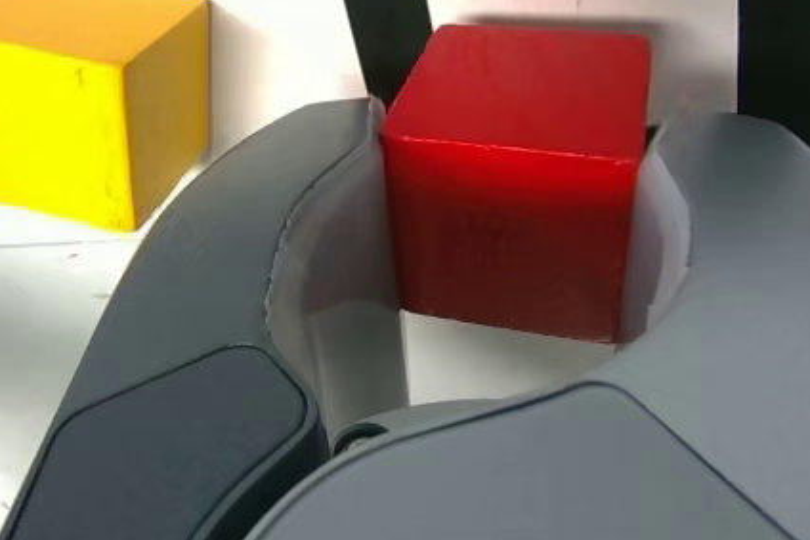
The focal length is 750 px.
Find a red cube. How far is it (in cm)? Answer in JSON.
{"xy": [522, 174], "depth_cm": 11.0}
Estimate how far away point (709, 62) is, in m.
0.154
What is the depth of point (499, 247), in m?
0.118
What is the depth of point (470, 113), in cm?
11.7
